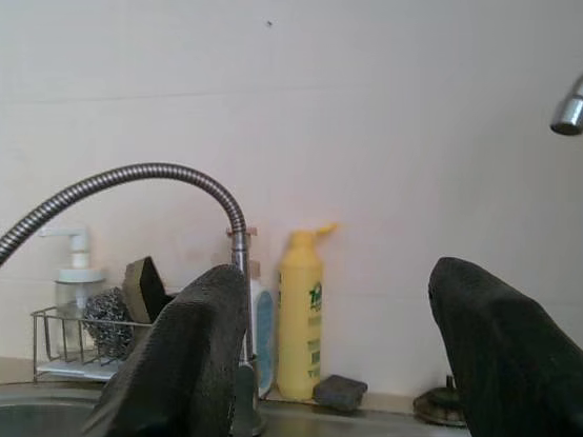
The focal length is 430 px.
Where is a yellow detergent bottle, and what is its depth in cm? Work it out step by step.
Position in the image: (301, 316)
Edge pixels: (290, 400), (309, 230)
Apparent size = √((309 - 290)² + (400 - 230)²) = 171 px
Physical size ≈ 19.4 cm
Distance = focal length · physical size / apparent size = 430 · 19.4 / 171 = 48.8 cm
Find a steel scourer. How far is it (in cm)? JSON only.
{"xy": [107, 315], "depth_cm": 50.3}
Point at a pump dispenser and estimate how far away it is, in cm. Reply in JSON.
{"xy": [72, 280], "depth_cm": 52.2}
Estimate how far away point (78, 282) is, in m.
0.525
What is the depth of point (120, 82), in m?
0.562
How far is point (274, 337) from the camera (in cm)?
49.7
